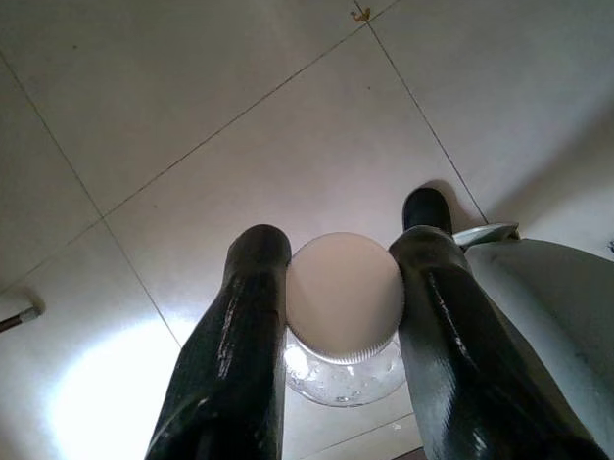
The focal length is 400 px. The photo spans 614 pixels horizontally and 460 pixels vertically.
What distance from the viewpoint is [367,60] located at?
1.955ft

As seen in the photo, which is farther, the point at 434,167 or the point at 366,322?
the point at 434,167

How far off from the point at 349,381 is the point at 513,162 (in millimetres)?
583

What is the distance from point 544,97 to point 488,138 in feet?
0.299

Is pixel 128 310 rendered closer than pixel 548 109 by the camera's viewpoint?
No

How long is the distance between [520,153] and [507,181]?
0.044 meters

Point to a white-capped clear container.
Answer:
[345,296]

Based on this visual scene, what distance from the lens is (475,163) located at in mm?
592

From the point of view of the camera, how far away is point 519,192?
58.8 centimetres

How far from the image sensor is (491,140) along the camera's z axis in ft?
1.908

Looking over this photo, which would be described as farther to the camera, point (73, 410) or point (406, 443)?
point (73, 410)

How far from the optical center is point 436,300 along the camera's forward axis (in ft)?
0.236

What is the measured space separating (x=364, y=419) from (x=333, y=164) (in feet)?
1.484

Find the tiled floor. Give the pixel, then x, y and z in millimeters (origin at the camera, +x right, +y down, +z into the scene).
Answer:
(189, 124), at (-198, -178, 674)

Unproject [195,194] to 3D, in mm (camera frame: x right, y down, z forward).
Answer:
(-194, -62, 696)

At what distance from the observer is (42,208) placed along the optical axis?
804 mm

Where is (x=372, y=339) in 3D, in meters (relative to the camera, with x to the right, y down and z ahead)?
(0.014, 0.023, 0.083)

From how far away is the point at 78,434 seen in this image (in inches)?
35.00

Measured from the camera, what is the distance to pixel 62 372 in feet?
2.832
